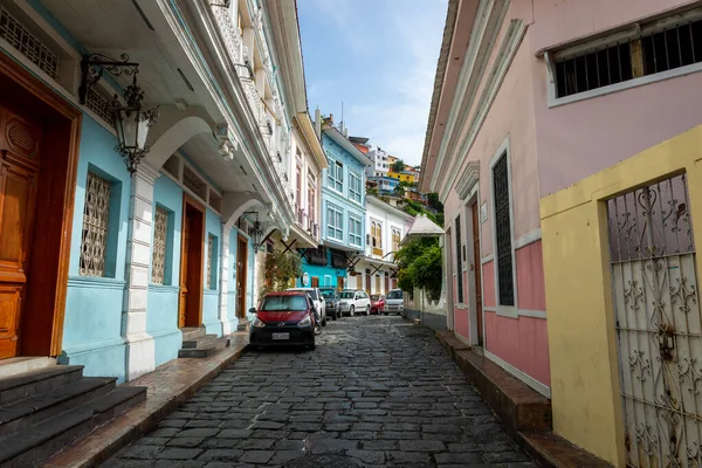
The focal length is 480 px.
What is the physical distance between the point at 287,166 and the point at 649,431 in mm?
17629

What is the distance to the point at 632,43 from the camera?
15.1 ft

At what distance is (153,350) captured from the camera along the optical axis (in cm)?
722

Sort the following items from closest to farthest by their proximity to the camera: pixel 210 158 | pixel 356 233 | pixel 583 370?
pixel 583 370, pixel 210 158, pixel 356 233

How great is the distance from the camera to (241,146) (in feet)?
27.9

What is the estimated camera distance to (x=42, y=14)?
15.7 feet

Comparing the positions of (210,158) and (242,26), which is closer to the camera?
(210,158)

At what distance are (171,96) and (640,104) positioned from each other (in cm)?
559

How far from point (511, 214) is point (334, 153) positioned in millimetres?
25386

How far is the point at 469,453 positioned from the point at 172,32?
491 cm

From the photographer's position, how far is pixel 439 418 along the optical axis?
5.22 m

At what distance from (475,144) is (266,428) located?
19.3 feet

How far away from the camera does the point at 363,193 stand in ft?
116

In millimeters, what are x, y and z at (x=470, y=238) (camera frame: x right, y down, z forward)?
(2322, 79, 9211)

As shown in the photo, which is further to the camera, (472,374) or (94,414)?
(472,374)

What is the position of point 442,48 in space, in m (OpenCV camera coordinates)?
(1.51, -3.04, 7.80)

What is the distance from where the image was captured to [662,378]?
9.16 ft

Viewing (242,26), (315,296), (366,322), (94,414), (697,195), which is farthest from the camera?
(366,322)

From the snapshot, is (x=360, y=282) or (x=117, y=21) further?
(x=360, y=282)

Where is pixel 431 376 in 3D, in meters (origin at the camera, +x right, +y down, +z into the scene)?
(1.29, 2.29, 7.65)

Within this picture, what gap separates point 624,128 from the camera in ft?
14.5

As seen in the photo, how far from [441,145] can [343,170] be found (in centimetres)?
2017

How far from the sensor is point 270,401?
6.00 meters
